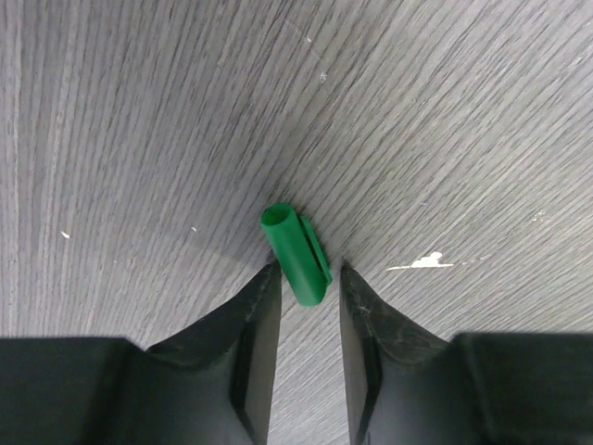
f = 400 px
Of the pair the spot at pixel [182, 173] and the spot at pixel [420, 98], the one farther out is the spot at pixel [182, 173].
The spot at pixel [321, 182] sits 4.7 inches from the camera.
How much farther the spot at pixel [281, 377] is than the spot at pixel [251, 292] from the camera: 3.9 inches.
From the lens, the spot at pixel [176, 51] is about 3.7 inches away.
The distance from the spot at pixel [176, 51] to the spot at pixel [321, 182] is 2.0 inches.
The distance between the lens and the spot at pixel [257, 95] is 4.0 inches.
